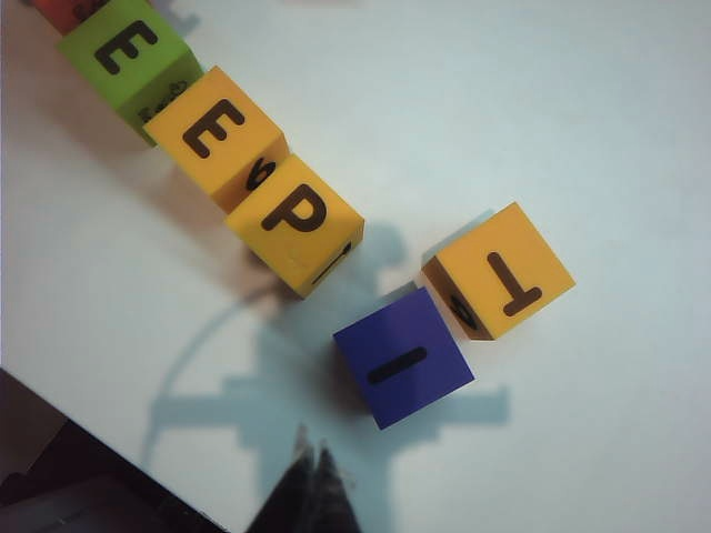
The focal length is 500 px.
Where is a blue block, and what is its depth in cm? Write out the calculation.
Location: (406, 361)
Edges: (378, 311), (427, 403)
Apparent size = √((427 − 378)² + (403 − 311)²) = 104 px
True size ≈ 4.9 cm
Depth = focal length × true size ÷ apparent size = 500 × 4.9 ÷ 104 = 23.6 cm
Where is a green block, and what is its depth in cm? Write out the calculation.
Location: (127, 50)
Edges: (102, 96), (173, 31)
Apparent size = √((173 − 102)² + (96 − 31)²) = 96 px
True size ≈ 4.9 cm
Depth = focal length × true size ÷ apparent size = 500 × 4.9 ÷ 96 = 25.5 cm
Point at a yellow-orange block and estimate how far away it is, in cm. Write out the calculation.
Location: (294, 222)
Edges: (263, 259), (332, 190)
Apparent size = √((332 − 263)² + (259 − 190)²) = 98 px
True size ≈ 4.8 cm
Depth = focal length × true size ÷ apparent size = 500 × 4.8 ÷ 98 = 24.5 cm
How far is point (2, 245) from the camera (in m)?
0.29
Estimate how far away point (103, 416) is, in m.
0.28
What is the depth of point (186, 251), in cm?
29.5
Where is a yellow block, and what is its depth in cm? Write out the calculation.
Location: (500, 272)
Edges: (468, 232), (527, 317)
Apparent size = √((527 − 468)² + (317 − 232)²) = 103 px
True size ≈ 5.0 cm
Depth = focal length × true size ÷ apparent size = 500 × 5.0 ÷ 103 = 24.3 cm
